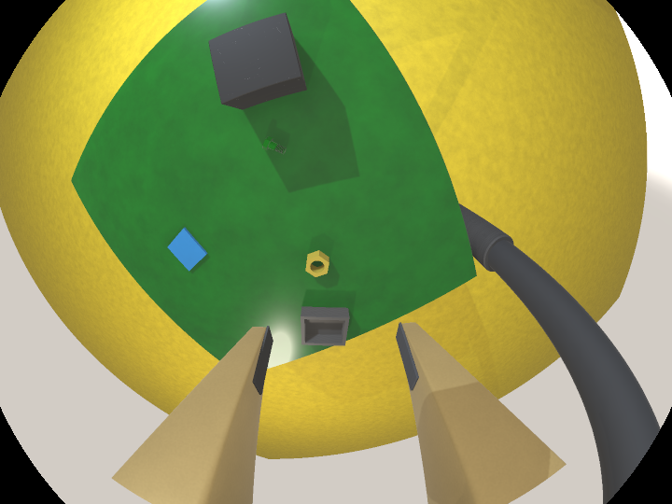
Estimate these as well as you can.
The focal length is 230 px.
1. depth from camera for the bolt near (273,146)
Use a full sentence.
In camera coordinates, the bolt near (273,146) has a depth of 30.2 centimetres.
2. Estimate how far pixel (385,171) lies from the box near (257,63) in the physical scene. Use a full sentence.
Between the box near (257,63) and pixel (385,171), the distance is 24.4 centimetres.
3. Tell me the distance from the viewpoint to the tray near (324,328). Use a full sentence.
The distance from the camera to the tray near (324,328) is 49.1 centimetres.
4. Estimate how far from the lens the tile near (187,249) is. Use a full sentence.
From the viewpoint of this photo, the tile near (187,249) is 38.4 centimetres away.
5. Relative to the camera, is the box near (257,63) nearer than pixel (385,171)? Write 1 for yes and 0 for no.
1
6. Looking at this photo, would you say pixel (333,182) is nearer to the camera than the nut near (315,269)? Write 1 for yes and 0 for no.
1
